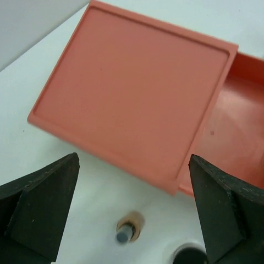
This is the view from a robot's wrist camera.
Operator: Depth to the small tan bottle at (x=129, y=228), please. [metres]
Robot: Close to 0.289 m.
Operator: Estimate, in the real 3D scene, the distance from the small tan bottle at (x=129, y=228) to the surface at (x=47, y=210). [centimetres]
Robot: My estimate is 21.0 cm.
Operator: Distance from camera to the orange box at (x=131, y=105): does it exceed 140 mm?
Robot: yes
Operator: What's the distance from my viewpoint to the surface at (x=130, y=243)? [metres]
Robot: About 0.361 m from the camera.
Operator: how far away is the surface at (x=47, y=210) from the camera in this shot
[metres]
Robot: About 0.104 m from the camera.
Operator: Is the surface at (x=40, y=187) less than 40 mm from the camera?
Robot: no
